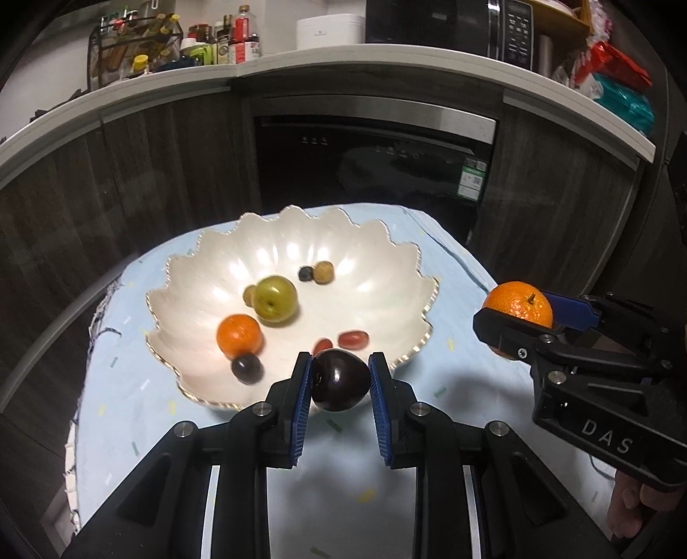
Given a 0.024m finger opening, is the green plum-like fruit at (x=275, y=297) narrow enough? no
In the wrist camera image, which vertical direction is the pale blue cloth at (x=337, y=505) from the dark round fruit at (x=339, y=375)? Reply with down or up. down
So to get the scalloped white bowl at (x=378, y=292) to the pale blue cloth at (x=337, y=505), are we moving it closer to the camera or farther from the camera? closer
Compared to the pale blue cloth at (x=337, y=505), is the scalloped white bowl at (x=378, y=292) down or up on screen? up
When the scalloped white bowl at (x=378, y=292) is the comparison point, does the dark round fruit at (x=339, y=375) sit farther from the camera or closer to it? closer
